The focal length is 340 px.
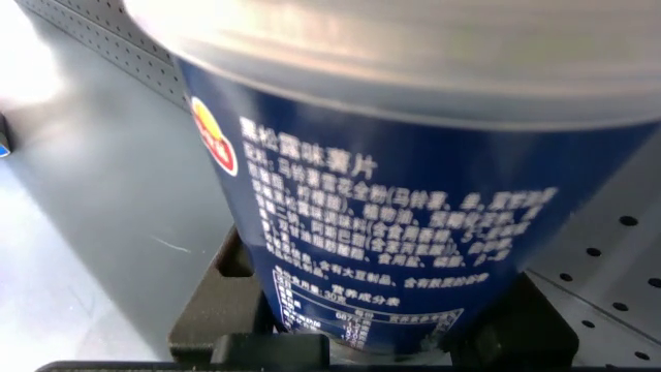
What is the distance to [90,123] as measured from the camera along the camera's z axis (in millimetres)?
399

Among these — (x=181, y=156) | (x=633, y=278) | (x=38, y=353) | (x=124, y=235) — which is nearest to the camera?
(x=633, y=278)

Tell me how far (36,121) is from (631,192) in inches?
21.74

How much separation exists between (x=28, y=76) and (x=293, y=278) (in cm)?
60.3

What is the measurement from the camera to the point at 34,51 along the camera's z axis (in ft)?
1.688

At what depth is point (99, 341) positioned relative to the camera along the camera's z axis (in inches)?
9.00

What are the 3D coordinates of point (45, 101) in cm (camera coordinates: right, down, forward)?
(-36.3, -10.7, 42.8)

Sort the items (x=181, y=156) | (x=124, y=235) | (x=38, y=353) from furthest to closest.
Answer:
1. (x=181, y=156)
2. (x=124, y=235)
3. (x=38, y=353)

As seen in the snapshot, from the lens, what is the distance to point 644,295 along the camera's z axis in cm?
16.0

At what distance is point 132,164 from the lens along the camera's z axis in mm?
352

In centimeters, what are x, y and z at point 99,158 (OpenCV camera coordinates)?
(-24.6, -2.9, 35.8)

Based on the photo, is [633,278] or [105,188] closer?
[633,278]

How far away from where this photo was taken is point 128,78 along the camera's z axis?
0.454 m

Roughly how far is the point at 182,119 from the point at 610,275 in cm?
41.3

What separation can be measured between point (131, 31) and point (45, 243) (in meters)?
0.231

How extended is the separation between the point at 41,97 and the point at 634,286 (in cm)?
61.1

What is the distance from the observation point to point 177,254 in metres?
0.276

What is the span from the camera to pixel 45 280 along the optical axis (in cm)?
26.0

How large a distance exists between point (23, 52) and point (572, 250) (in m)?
0.726

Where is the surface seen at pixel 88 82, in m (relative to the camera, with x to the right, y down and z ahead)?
(-0.328, -0.140, 0.454)

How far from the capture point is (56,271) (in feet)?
0.872

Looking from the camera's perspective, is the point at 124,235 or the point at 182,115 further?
the point at 182,115

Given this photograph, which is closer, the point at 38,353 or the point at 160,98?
the point at 38,353
